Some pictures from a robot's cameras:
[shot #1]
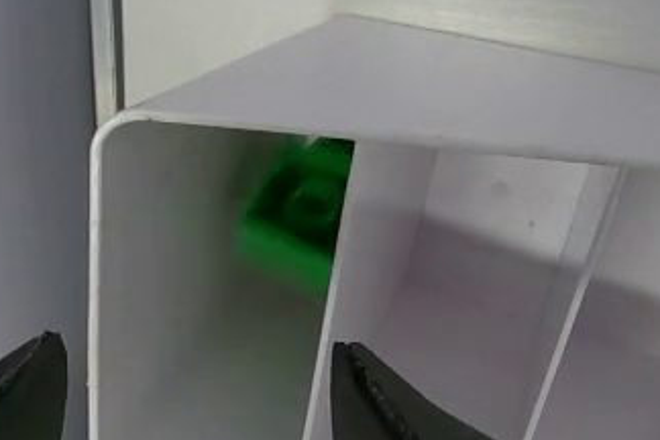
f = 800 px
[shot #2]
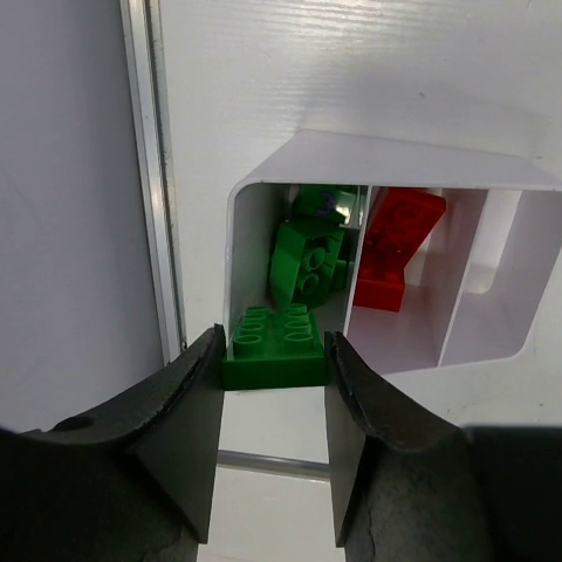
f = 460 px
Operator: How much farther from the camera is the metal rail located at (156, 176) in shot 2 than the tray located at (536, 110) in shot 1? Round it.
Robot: 0.13 metres
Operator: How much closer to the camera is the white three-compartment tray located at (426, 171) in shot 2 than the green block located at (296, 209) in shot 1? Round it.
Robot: 0.07 metres
